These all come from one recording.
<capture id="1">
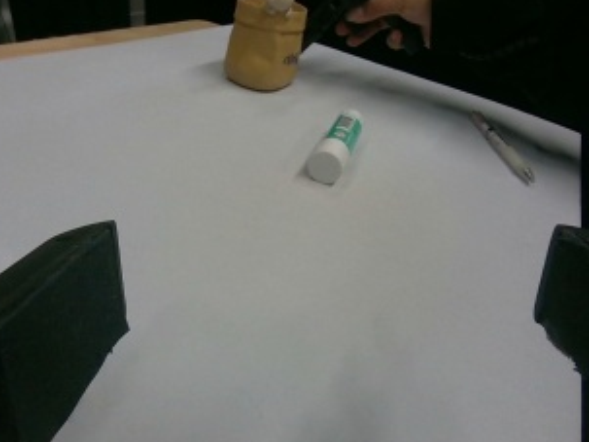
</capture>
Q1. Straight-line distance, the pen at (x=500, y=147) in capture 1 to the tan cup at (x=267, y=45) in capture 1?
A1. 10 inches

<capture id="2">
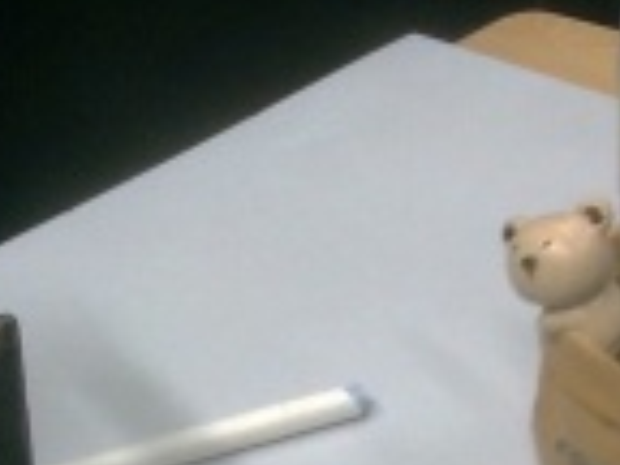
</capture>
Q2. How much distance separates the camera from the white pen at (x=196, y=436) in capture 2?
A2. 13 inches

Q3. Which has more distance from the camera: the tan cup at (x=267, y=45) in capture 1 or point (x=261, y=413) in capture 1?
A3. The tan cup at (x=267, y=45) in capture 1

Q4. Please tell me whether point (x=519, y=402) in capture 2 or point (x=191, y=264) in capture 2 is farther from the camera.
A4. Point (x=191, y=264) in capture 2

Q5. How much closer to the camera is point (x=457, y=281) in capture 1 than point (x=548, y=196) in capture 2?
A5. 7 inches

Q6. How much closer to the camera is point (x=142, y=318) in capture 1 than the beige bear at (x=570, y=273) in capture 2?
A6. 2 inches

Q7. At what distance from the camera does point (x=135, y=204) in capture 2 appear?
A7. 20 inches

